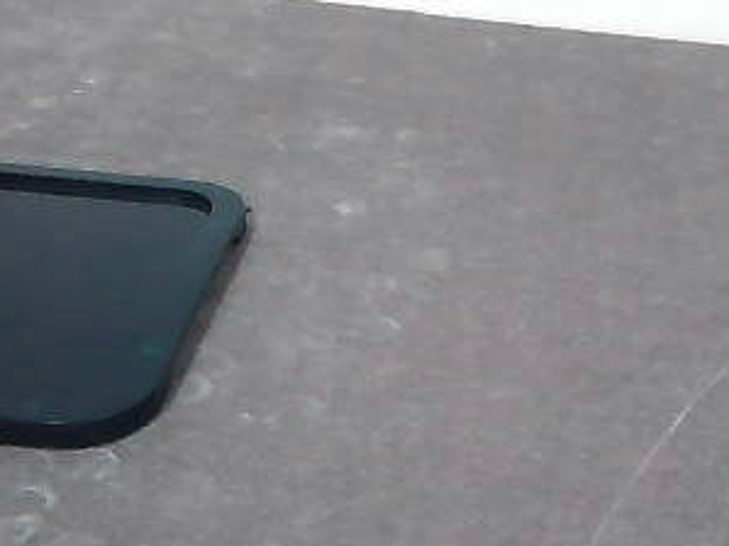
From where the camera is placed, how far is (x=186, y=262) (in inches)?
16.03

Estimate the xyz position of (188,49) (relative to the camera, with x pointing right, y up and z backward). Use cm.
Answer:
(-9.2, 11.8, -61.9)

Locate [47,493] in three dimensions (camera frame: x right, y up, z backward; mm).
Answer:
(-84, -60, -305)

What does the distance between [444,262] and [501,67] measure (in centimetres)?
23.3

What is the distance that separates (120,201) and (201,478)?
0.557 ft

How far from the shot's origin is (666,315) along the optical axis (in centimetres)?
40.2

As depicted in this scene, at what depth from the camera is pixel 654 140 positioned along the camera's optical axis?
0.552m

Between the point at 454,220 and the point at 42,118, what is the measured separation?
198mm

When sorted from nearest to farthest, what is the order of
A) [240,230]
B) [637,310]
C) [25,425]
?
[25,425], [637,310], [240,230]

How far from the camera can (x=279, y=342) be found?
1.229ft

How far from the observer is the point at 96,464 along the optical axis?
317 millimetres

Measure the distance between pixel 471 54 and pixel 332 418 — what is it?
0.359 meters

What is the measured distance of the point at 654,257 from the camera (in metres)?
0.441

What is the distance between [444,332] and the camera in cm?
38.5

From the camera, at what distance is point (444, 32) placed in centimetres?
67.5

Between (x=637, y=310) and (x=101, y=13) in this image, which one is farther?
(x=101, y=13)

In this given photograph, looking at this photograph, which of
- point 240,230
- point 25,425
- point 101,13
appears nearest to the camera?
point 25,425

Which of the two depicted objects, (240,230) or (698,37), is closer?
(240,230)

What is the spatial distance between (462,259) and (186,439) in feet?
0.488

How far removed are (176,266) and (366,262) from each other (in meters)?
0.071

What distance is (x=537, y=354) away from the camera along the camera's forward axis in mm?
375

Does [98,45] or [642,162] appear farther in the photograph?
[98,45]

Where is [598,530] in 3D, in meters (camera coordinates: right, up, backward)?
(0.065, -0.072, -0.298)
